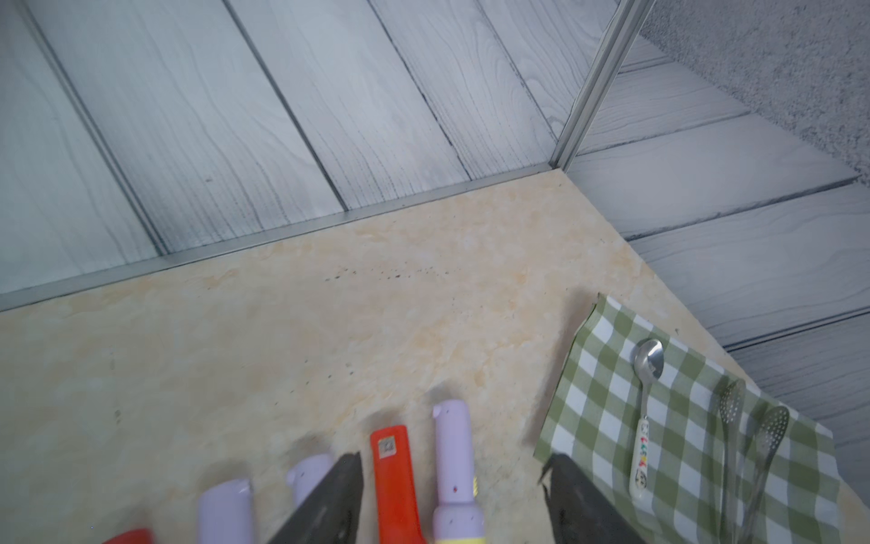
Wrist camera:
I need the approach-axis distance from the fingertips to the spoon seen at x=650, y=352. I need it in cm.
23.9 cm

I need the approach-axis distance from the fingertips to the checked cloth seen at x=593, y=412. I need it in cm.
18.3 cm

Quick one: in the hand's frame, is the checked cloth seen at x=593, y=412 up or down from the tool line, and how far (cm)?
18.2 cm down

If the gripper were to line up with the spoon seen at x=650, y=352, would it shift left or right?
right

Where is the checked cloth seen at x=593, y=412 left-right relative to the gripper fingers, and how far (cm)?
16.6 cm to the right

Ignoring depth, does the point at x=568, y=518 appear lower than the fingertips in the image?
yes

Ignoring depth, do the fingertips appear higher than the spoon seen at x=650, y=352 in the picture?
no

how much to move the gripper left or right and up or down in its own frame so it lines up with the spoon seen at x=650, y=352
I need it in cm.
25.4 cm to the right, 14.7 cm down

